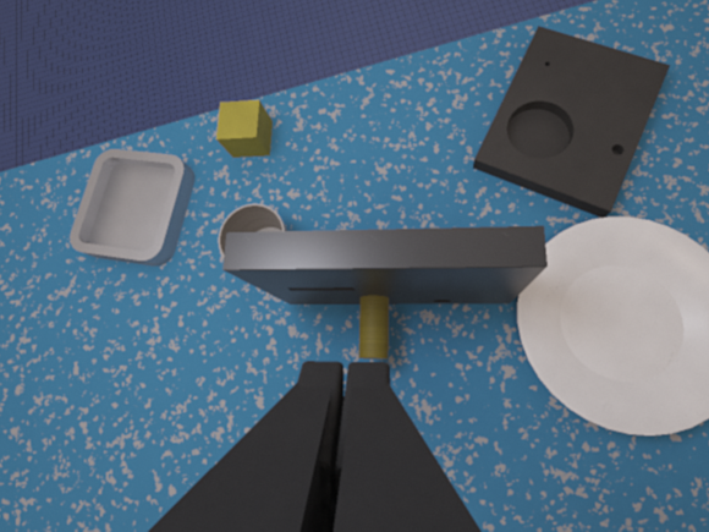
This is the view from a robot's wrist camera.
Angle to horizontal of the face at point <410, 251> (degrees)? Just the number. 0
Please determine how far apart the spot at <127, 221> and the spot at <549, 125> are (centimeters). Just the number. 35
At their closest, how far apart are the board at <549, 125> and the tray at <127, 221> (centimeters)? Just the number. 24
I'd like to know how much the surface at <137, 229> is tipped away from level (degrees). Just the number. 0
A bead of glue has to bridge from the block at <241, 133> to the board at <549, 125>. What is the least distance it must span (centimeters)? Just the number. 17
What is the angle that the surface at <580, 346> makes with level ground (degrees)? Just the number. 0
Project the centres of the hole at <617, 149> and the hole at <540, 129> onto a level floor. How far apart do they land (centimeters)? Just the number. 6
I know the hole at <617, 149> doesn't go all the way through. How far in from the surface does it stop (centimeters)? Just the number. 1
